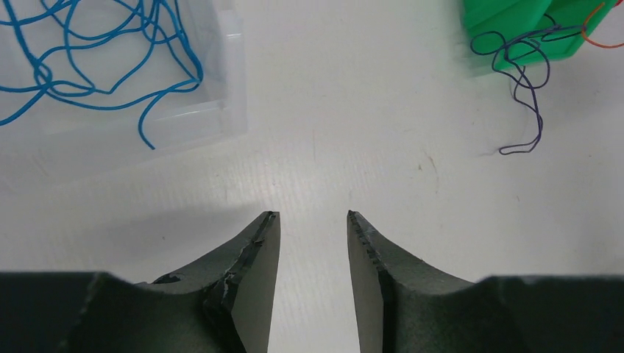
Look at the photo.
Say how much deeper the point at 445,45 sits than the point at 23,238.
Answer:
Around 13.3 centimetres.
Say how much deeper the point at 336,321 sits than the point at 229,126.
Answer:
Around 6.3 centimetres.
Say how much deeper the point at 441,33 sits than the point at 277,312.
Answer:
Around 7.5 centimetres.
